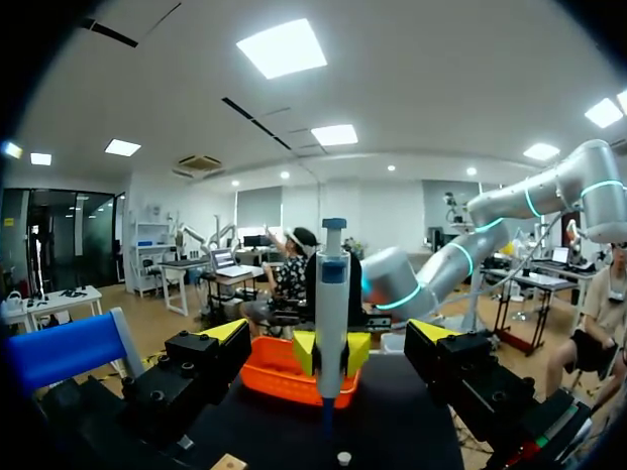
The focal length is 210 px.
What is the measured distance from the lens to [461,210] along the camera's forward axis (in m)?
1.869

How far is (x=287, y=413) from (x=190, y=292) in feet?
13.825

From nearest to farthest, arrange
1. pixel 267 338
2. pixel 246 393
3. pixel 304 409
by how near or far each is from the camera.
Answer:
pixel 304 409 < pixel 246 393 < pixel 267 338

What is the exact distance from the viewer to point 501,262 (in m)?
2.862

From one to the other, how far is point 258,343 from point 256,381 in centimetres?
14.2

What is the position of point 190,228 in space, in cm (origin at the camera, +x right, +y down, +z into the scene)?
(-161.3, -10.0, 247.4)

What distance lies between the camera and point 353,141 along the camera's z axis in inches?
120.77

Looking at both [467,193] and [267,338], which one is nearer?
[267,338]

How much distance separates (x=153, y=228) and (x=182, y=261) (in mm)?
1730

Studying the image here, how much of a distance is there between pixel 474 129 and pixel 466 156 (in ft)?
3.368

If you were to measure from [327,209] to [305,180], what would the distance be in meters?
0.931

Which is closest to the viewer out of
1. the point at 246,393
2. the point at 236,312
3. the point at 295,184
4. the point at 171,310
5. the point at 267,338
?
the point at 246,393

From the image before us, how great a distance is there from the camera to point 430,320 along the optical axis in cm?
206.0

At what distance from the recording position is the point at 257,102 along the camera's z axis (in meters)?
2.026

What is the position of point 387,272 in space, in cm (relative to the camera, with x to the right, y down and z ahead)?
(13.4, 6.9, 37.0)

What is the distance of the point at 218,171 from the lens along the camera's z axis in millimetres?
4378

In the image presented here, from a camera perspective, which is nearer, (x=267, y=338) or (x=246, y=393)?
(x=246, y=393)

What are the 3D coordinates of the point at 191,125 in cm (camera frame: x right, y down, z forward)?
(-165.4, -147.7, 226.0)

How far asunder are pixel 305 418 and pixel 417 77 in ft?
7.945

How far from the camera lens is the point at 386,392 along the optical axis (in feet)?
1.276

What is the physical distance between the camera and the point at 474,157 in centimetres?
291.5

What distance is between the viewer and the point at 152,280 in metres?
3.415
